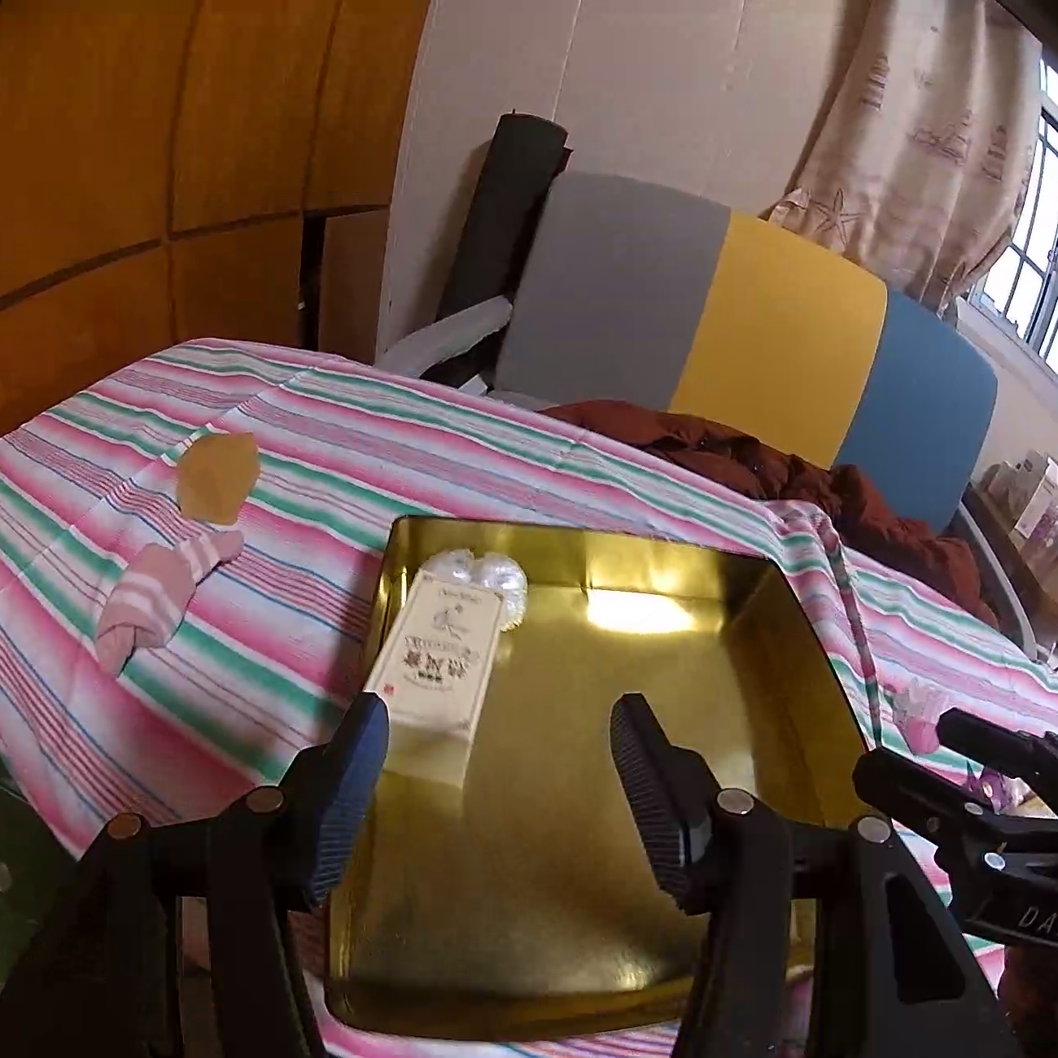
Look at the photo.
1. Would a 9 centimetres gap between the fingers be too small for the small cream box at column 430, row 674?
No.
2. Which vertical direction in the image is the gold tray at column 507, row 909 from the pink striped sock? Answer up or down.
Down.
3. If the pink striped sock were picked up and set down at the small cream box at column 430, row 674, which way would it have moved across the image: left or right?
Right.
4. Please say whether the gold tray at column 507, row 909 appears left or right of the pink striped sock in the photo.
Right.
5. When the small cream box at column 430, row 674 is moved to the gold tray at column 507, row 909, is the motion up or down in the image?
Down.
